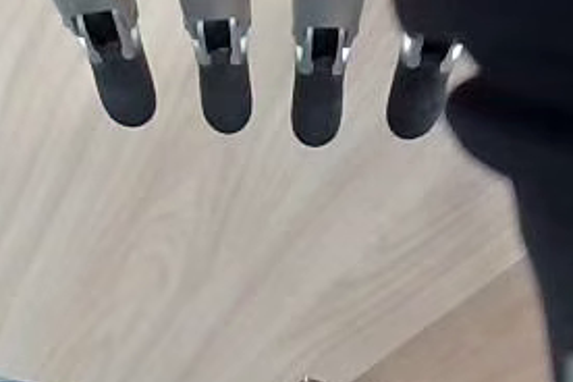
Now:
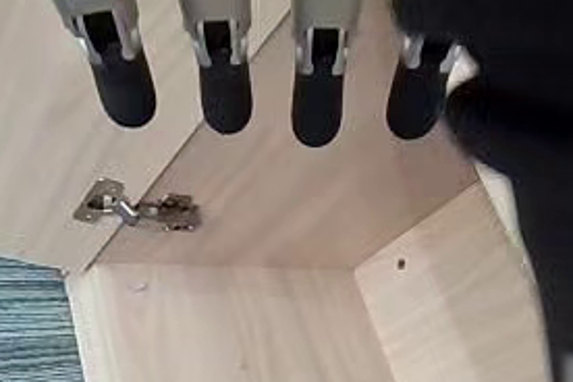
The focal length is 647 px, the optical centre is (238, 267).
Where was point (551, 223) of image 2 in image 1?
on the gripper
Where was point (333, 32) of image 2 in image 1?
on the gripper
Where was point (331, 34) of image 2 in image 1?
on the gripper
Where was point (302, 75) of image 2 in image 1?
on the gripper
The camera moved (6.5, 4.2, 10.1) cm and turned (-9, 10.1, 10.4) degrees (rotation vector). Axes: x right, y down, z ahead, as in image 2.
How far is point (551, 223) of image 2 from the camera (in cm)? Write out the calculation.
Match in image 1: it moves with the camera, so can't triangulate
Depth by eye: about 6.2 cm
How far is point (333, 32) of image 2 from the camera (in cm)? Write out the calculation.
Match in image 1: it moves with the camera, so can't triangulate
Depth by eye: about 15.5 cm
